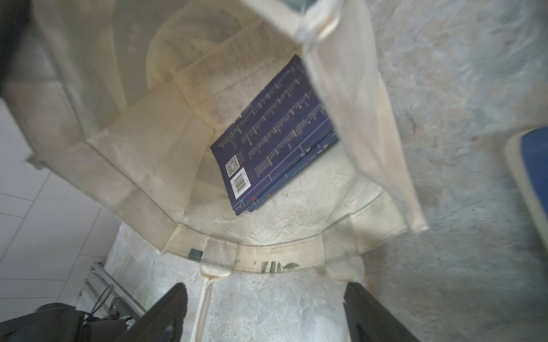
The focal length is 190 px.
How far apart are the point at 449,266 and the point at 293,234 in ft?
0.439

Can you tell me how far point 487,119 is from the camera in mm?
163

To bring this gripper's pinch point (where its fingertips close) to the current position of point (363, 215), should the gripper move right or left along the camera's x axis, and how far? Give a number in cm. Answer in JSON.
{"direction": "right", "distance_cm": 7.6}

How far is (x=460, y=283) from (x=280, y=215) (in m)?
0.166

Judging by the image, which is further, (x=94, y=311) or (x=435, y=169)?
(x=94, y=311)

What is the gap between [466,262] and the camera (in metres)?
0.142

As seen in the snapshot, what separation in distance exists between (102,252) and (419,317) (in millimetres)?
719

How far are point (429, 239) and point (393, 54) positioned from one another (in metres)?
0.206

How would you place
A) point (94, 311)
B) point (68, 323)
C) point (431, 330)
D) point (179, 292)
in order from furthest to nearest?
point (94, 311)
point (68, 323)
point (431, 330)
point (179, 292)

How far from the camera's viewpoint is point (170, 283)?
32.6 cm

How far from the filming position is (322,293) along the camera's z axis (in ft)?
0.619

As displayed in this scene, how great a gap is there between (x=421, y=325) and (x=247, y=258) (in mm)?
168

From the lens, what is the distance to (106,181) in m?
0.161

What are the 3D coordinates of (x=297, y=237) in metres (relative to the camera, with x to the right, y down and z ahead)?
(0.035, 0.064, 0.220)

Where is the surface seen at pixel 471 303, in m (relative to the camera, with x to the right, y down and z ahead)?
(0.144, 0.082, 0.134)

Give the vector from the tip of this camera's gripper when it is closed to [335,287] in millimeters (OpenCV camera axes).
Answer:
(65, 48, 88)

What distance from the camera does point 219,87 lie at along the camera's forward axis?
0.293 meters

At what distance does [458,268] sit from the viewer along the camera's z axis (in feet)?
0.470

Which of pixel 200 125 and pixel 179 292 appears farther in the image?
pixel 200 125

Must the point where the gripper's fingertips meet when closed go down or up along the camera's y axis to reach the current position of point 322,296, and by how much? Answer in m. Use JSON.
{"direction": "down", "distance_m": 0.058}

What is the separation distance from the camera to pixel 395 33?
245 millimetres

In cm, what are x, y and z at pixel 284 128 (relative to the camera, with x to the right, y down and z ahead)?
(2.2, -5.9, 24.5)

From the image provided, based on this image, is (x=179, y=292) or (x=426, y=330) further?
(x=426, y=330)

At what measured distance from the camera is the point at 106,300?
42.3 cm

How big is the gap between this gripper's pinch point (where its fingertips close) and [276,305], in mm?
141

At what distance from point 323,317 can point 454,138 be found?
0.640 feet

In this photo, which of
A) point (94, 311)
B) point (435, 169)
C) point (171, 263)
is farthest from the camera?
point (94, 311)
